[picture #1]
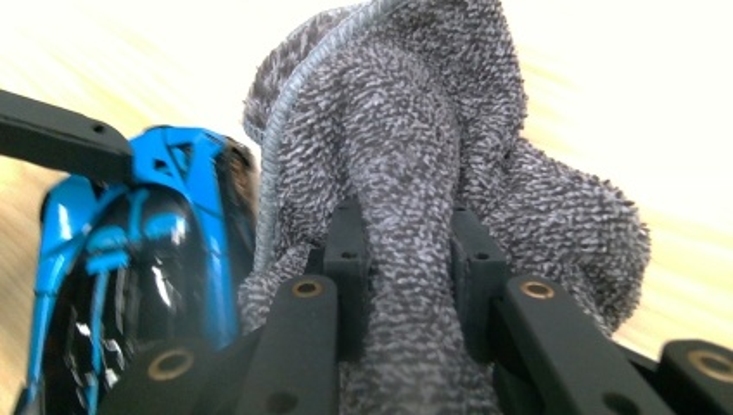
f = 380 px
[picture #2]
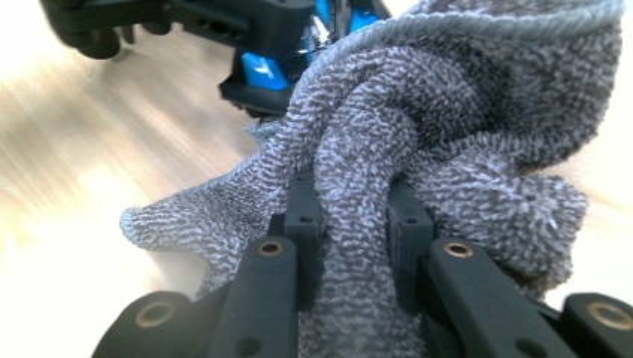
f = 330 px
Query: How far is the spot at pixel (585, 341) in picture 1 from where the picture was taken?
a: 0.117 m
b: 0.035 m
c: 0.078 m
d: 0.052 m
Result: d
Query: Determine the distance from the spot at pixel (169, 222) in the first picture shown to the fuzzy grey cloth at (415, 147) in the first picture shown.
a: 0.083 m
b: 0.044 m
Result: a
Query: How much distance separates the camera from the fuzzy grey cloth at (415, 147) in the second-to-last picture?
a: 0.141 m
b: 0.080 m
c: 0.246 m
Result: b
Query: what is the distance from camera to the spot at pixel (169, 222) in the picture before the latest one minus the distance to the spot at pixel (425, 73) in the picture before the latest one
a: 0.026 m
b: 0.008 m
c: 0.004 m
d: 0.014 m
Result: a
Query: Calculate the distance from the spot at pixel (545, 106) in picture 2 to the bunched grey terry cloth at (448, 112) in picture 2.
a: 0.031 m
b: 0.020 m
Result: b
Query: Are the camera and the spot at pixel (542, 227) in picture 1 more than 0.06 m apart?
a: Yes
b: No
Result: a
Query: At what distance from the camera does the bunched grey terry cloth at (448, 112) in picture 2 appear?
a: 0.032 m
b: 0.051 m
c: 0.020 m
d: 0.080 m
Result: d
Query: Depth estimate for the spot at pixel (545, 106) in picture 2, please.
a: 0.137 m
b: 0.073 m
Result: b
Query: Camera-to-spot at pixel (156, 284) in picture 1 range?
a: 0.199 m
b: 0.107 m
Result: b
